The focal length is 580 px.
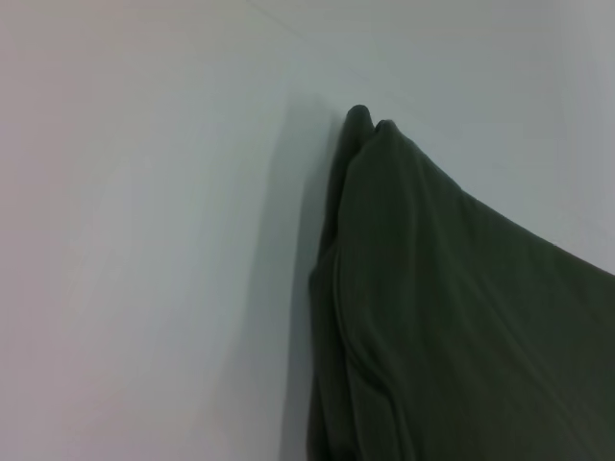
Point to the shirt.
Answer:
(461, 327)

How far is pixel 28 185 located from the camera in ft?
0.62

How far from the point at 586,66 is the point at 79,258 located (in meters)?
0.56

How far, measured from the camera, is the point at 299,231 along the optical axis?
0.25 meters

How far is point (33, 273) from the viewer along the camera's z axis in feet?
0.58

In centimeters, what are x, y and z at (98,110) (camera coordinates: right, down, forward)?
(-7.5, -4.6, 21.8)

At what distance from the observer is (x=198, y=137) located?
0.24m

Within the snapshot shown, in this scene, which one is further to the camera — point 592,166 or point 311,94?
point 592,166

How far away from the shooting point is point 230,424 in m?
0.19

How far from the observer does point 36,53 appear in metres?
0.21

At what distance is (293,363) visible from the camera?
0.717ft

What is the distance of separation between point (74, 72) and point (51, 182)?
0.165ft

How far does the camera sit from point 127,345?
0.18m

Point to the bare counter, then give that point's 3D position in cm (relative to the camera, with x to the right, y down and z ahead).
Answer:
(144, 239), at (-5.5, 0.2, 20.5)

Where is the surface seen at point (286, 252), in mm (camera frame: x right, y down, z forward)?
(-6, 7, 241)

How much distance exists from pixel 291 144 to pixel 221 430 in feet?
0.45

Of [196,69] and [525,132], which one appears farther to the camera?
[525,132]

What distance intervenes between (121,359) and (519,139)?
1.105 feet

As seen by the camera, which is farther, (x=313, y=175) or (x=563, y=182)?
(x=563, y=182)
